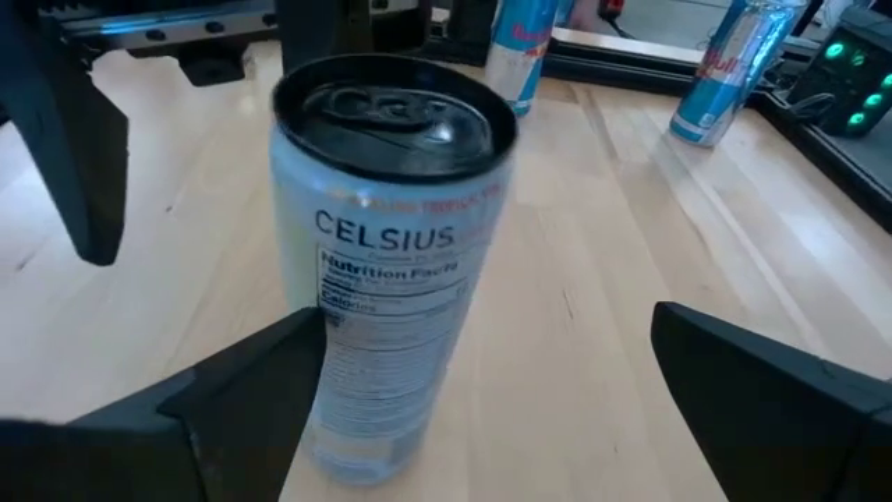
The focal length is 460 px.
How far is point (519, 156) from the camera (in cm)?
39.0
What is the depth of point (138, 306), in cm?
22.9
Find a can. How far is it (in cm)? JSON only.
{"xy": [516, 32], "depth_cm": 38.3}
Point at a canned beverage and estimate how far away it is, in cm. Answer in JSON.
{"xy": [395, 131], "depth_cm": 9.6}
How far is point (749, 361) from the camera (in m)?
0.08
